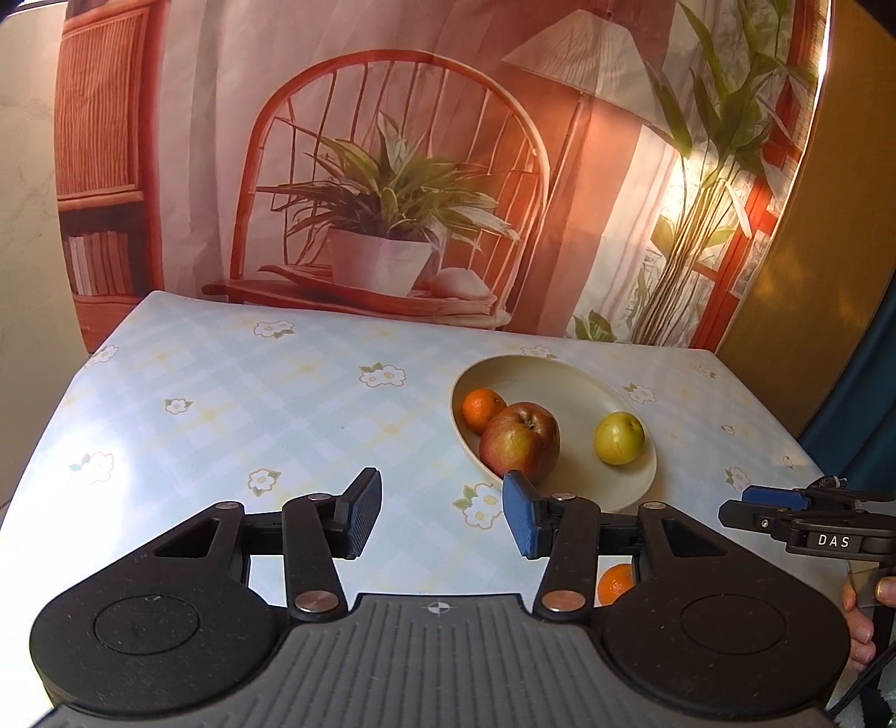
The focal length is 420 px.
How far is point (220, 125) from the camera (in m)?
0.40
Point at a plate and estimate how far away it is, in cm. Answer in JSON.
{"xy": [580, 400], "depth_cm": 41.2}
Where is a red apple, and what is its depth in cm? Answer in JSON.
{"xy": [521, 438], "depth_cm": 28.1}
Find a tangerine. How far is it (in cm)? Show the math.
Location: (480, 405)
Edge pixels: (465, 423), (494, 392)
Size in the image = sqrt((494 - 465)^2 + (423 - 392)^2) = 42 px
Actual size: about 3.5 cm
Depth = focal length * actual size / size in the image = 420 * 3.5 / 42 = 35.0 cm
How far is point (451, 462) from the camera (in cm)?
32.8
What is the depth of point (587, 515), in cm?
9.2
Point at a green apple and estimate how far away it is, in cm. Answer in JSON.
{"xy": [620, 430], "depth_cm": 33.1}
